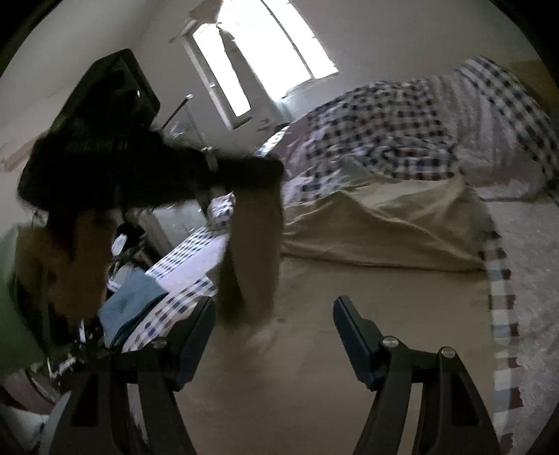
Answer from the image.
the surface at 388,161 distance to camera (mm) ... 552
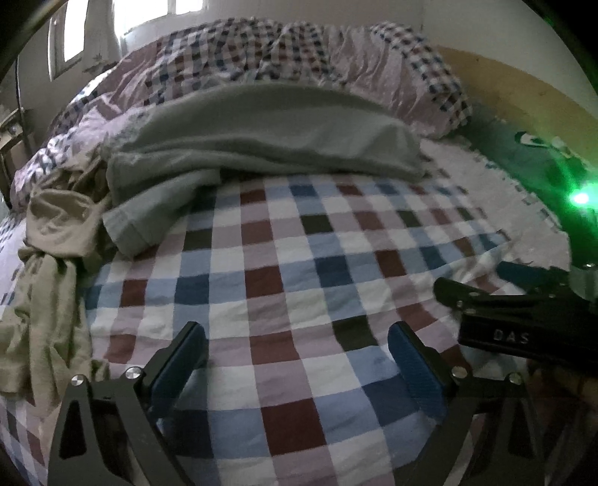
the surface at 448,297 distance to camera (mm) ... 138
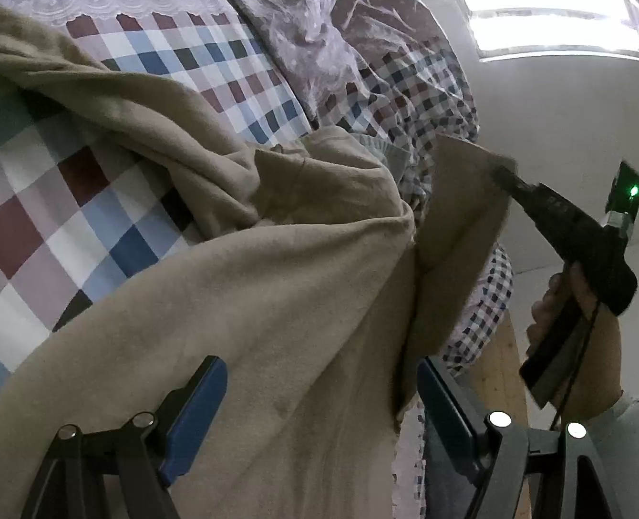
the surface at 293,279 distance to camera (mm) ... 185
